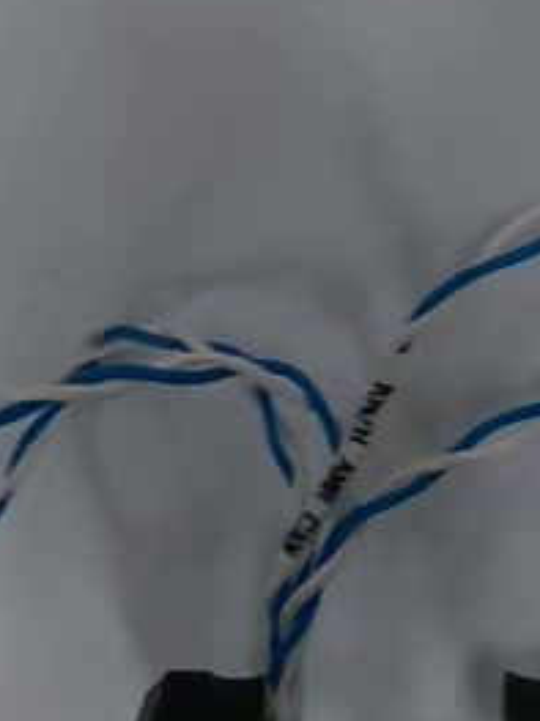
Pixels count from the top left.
The Euclidean distance from the surface at 439,376 to the surface at 237,141 measures 2.9 centimetres.
The real-world distance between the surface at 494,376 and the surface at 464,61 is approximately 2.9 centimetres.
The surface at 519,560 appears at a camera distance of 10.8 centimetres.
Seen from the camera, the surface at 439,376 lies at a depth of 10.1 centimetres.
The surface at 354,708 is more remote from the camera than the surface at 464,61 by 3.0 centimetres.
